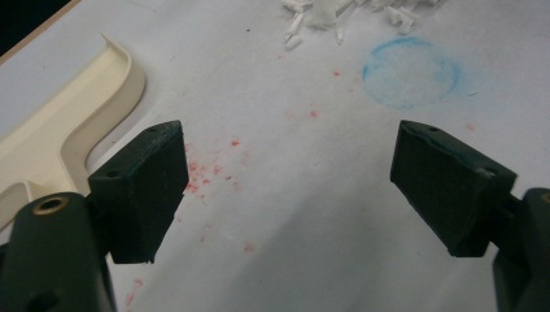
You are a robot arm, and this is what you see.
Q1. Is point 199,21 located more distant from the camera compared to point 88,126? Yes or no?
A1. Yes

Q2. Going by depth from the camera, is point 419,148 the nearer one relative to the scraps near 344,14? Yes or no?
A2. Yes

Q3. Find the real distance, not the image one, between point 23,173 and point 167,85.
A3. About 124 millimeters

